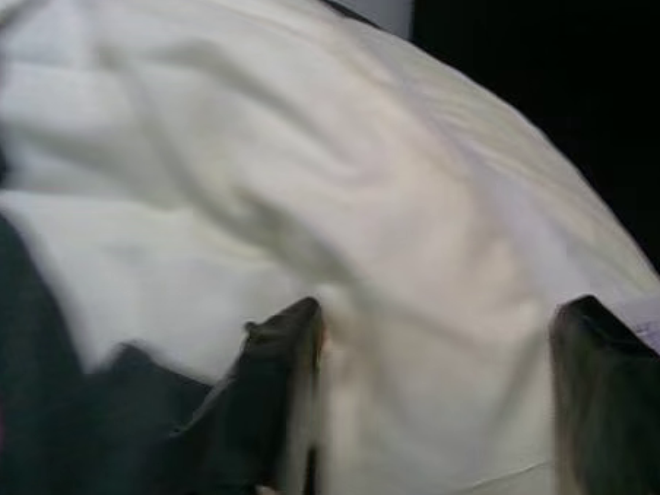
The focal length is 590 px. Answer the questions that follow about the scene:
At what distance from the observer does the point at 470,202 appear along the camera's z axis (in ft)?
0.381

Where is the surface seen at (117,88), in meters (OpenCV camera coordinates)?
(-0.047, -0.035, 0.135)

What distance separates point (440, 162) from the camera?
0.120 metres

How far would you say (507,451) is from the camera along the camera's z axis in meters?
0.102

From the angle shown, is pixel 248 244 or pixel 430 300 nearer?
pixel 430 300

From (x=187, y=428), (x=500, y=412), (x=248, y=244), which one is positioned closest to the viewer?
(x=187, y=428)

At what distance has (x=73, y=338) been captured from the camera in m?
0.129

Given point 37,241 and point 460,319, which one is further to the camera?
point 37,241

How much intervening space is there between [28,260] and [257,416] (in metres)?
0.084

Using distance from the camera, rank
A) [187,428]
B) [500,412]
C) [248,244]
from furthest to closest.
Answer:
1. [248,244]
2. [500,412]
3. [187,428]

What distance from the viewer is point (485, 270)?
0.110 metres

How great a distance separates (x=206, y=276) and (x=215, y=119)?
34mm

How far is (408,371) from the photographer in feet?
0.346

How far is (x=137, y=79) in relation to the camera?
13.4 centimetres

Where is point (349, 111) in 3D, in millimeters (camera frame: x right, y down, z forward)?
(4, -29, 126)

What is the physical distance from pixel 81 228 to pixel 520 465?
10.5cm

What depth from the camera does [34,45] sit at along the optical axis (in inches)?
5.89

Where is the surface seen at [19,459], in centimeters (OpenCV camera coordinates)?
(-6.2, 4.3, 12.4)

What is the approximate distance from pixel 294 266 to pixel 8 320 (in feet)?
0.200

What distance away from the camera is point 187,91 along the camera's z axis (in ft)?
0.428

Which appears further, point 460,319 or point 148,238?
point 148,238

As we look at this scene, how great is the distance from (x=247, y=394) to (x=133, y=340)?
5.7cm
